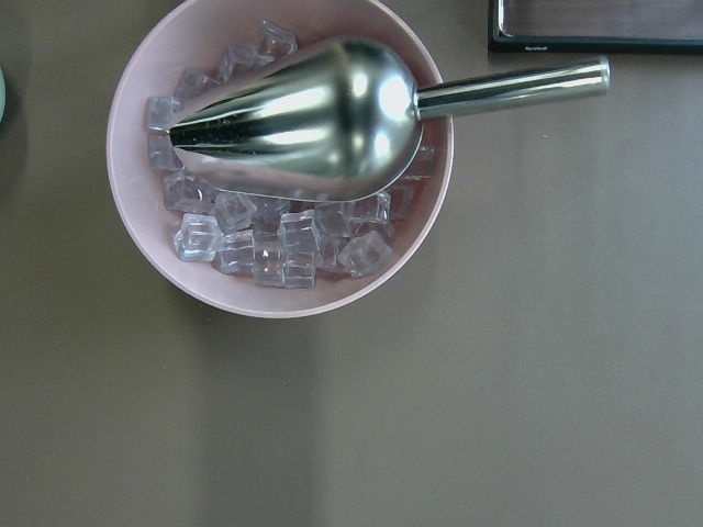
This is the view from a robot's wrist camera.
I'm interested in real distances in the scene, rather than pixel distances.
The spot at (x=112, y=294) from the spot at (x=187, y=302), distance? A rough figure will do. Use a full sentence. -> Measured in 3D, the distance from the spot at (x=112, y=294) to the spot at (x=187, y=302) is 6 centimeters.
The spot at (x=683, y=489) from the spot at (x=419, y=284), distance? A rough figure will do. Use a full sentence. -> Measured in 3D, the distance from the spot at (x=683, y=489) to the spot at (x=419, y=284) is 24 centimeters.
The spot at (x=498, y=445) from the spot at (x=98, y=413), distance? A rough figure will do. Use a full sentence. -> Measured in 3D, the distance from the spot at (x=498, y=445) to the spot at (x=98, y=413) is 30 centimeters.
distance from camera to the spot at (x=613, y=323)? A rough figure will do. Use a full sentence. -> In this image, the depth of the spot at (x=613, y=323) is roughly 38 centimeters.
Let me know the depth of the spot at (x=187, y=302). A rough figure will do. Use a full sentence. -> The z-distance from the camera to the spot at (x=187, y=302) is 39 centimeters.
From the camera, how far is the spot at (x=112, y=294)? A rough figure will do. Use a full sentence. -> Measured from the camera, the spot at (x=112, y=294) is 39 centimeters away.
